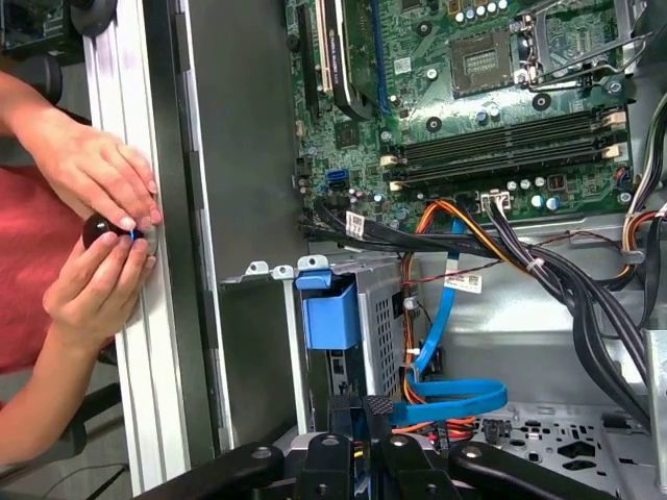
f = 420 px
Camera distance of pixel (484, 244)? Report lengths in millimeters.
264 mm from the camera.
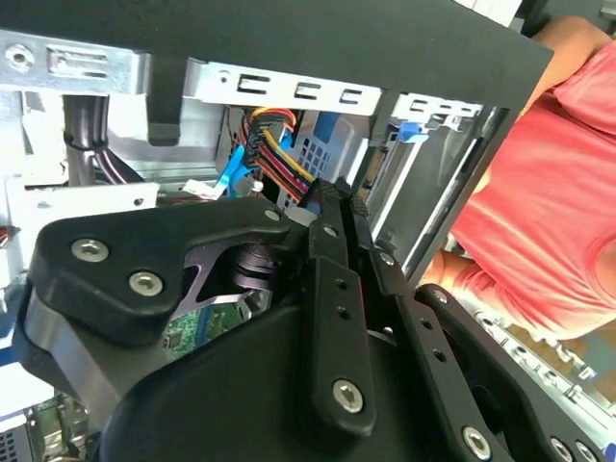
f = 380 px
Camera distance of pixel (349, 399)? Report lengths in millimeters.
63 mm from the camera.
